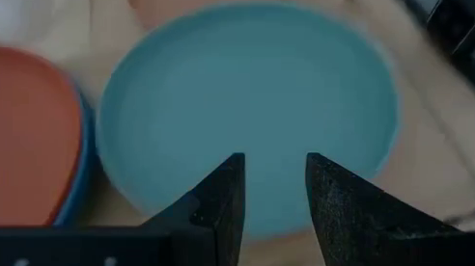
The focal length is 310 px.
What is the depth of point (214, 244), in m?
0.058
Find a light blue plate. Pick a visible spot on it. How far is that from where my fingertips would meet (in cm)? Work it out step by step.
Where the fingertips would meet: pixel (281, 170), depth ≈ 11.0 cm
Light blue plate: pixel (250, 103), depth ≈ 23.4 cm
Ahead = object depth - fingertip depth = 23.4 - 11.0 = 12.4 cm
Right of the fingertips ≈ -1.2 cm
Down from the fingertips ≈ -2.8 cm
Distance = sqrt(ahead^2 + right^2 + down^2) = sqrt(12.4^2 + (-1.2)^2 + (-2.8)^2) = 12.8 cm
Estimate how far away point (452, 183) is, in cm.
22.2
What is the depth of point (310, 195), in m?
0.100
